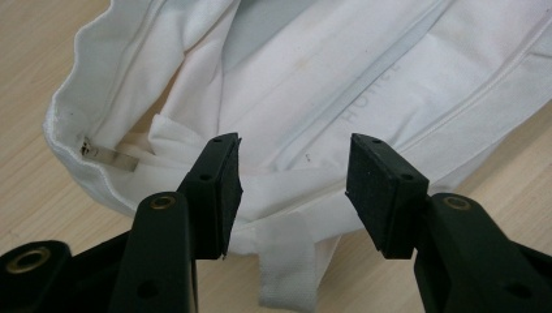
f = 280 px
Estimate the distance from the camera to pixel (216, 286). Reply in plain English. I'd estimate 18.0 cm.
Who is nearer to the camera, pixel (72, 99) or pixel (159, 68)? Reply in plain English. Pixel (72, 99) is closest.
If I'm looking through this camera, how far away is pixel (86, 226)? Reply in plain English. I'd say 20.4 cm.
